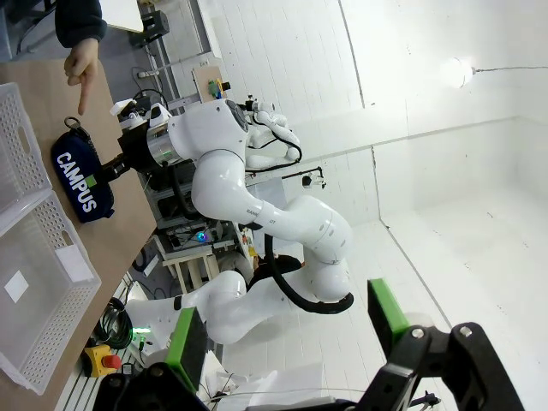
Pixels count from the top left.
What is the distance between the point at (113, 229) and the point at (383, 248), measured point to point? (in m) 3.350 metres.
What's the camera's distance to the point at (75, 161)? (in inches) 22.1 inches.
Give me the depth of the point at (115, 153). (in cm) 82.8 centimetres.
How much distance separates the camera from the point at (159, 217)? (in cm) 269.7 centimetres.
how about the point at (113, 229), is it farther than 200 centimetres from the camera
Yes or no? No.
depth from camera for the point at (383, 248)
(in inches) 141.3 inches.
